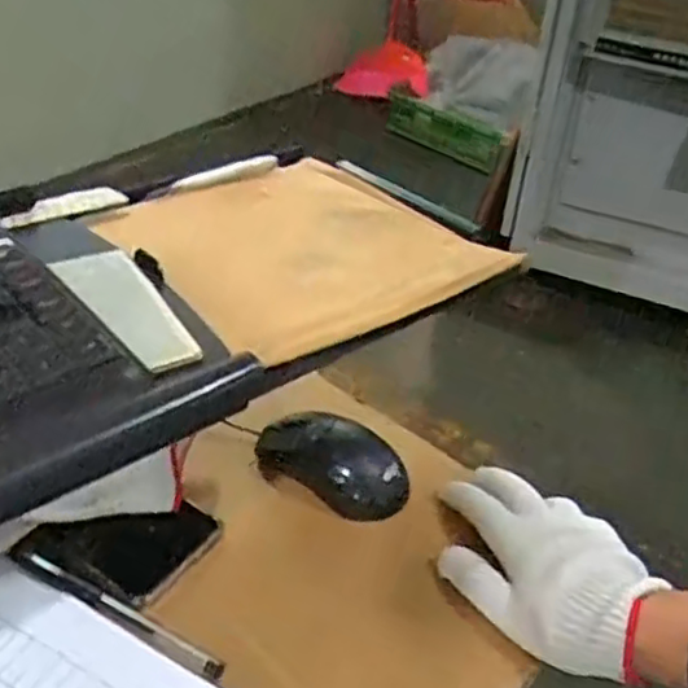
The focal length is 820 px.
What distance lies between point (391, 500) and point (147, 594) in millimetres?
165

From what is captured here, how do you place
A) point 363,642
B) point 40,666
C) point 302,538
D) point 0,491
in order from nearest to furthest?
point 0,491 → point 40,666 → point 363,642 → point 302,538

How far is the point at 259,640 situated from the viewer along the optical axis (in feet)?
1.657

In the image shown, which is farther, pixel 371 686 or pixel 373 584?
pixel 373 584

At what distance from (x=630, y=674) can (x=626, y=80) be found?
1229mm

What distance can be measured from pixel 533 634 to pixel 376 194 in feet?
0.983

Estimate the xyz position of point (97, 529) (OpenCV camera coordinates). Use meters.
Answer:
(-0.150, 0.112, 0.520)

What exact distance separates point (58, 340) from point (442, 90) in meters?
2.176

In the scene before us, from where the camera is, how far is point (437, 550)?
548 mm

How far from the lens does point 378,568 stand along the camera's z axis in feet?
1.781

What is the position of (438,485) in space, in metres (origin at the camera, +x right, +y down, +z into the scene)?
(0.066, 0.098, 0.582)

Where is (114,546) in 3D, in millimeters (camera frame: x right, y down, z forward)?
(-138, 121, 516)

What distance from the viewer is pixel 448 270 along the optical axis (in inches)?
19.73

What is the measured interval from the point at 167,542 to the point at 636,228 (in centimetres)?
132.2

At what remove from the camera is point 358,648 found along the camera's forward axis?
502 millimetres

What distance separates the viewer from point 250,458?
1.963 ft

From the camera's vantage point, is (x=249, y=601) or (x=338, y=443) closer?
(x=249, y=601)

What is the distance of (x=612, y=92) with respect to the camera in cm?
147.5

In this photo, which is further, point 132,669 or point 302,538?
point 302,538

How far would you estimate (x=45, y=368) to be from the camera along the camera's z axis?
352 millimetres

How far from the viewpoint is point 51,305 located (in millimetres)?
385

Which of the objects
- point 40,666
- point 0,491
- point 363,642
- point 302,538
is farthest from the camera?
point 302,538

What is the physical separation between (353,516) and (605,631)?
0.575 ft
